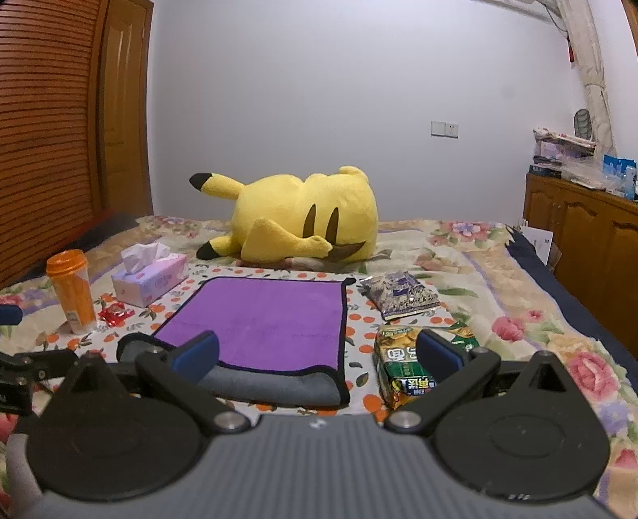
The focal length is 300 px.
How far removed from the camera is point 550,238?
1.266 meters

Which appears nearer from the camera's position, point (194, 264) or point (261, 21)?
point (194, 264)

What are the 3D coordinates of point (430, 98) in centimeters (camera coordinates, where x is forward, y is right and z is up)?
(149.3, 65.6, 95.5)

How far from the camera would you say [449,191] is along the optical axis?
1668 mm

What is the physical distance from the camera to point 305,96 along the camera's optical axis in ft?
5.242

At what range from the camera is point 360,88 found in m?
1.539

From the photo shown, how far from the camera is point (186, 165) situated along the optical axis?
1.839 m

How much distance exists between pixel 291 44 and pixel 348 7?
1.459ft

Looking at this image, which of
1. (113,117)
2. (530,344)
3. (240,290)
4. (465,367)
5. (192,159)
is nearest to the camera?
(465,367)

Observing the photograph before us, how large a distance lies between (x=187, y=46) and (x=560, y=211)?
2532mm

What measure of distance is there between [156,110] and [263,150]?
3.006ft

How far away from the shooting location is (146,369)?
0.237 ft

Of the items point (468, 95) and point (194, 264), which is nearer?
point (194, 264)

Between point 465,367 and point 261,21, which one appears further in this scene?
point 261,21

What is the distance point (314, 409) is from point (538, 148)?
6.437 feet

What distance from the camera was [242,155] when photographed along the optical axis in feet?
5.810

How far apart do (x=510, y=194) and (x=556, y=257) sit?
56.3cm

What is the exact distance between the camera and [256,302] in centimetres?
52.8

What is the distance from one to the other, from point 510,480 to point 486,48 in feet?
6.955

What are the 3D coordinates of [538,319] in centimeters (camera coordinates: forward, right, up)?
(47.4, 44.2, -12.0)

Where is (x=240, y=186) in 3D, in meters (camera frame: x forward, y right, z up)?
(0.770, -0.213, 0.198)

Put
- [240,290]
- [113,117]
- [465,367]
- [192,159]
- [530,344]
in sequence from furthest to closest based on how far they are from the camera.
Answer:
[192,159] > [113,117] > [240,290] > [530,344] > [465,367]

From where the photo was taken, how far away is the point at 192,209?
6.379 feet
